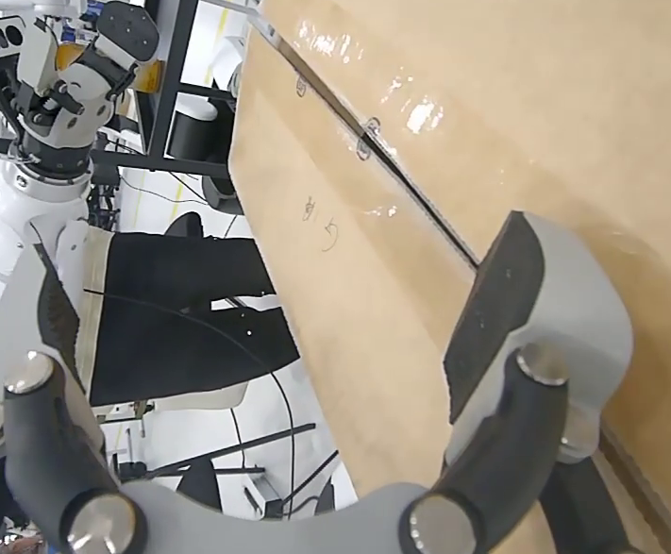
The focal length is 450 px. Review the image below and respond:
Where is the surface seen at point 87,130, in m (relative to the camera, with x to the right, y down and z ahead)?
(-0.219, -0.122, 0.366)

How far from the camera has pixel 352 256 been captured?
17.6 centimetres

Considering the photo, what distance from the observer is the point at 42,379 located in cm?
7.5

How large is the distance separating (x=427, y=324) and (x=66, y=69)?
0.361 meters

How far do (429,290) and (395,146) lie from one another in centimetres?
4.8

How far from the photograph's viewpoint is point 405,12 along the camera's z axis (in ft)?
0.470

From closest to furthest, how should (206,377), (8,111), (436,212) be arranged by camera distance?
(436,212)
(8,111)
(206,377)

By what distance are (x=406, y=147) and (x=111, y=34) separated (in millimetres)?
342

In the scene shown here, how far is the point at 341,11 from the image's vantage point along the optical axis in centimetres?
17.0

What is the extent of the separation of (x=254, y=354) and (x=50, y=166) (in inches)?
22.77

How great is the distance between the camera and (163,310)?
776 millimetres

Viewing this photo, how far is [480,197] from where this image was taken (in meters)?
0.128

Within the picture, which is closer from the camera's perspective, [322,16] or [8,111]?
[322,16]

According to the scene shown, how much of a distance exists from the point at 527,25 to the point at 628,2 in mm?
23

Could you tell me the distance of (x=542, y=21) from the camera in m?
0.109

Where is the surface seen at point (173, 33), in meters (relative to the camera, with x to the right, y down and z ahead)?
(-0.226, -0.326, 0.565)

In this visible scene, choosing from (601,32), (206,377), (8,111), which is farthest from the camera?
(206,377)

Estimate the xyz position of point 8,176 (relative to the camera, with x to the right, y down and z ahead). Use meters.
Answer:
(-0.295, -0.083, 0.374)

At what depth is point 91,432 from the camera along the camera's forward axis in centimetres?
8.2

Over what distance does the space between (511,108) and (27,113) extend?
0.350 meters

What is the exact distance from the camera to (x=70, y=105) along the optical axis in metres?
0.323

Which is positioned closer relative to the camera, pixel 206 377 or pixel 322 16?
pixel 322 16

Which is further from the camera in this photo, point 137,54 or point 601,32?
point 137,54
